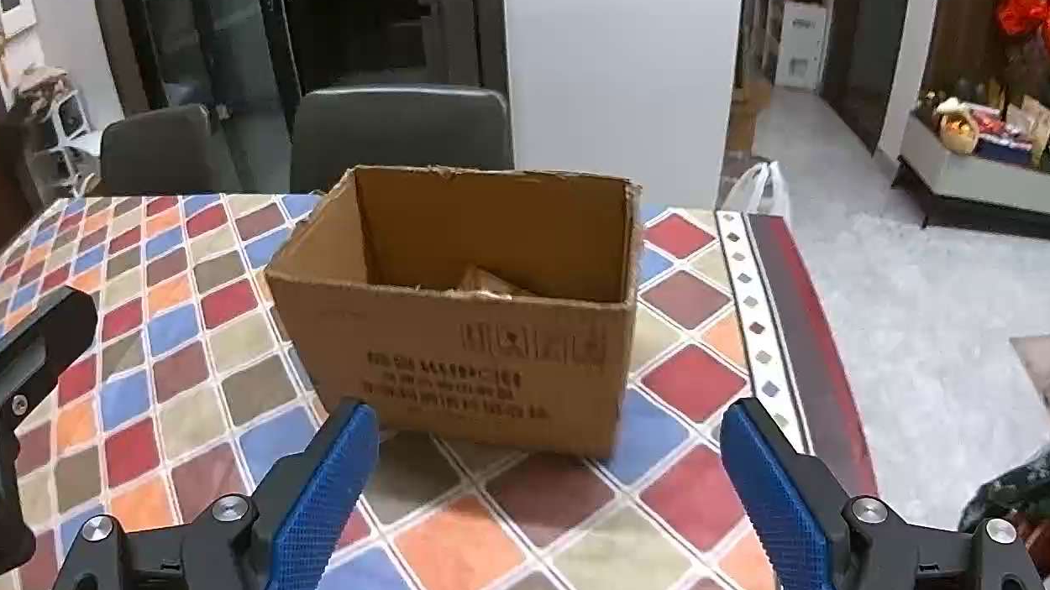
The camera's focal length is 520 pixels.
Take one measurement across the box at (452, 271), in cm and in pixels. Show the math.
Actual size ≈ 19.9 cm
Opposite edges: (433, 431), (465, 171)
Apparent size = sqrt((465 - 433)^2 + (431 - 171)^2) = 262 px
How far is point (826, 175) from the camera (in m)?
2.133
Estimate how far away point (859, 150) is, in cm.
235.4
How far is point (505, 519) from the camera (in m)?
0.319
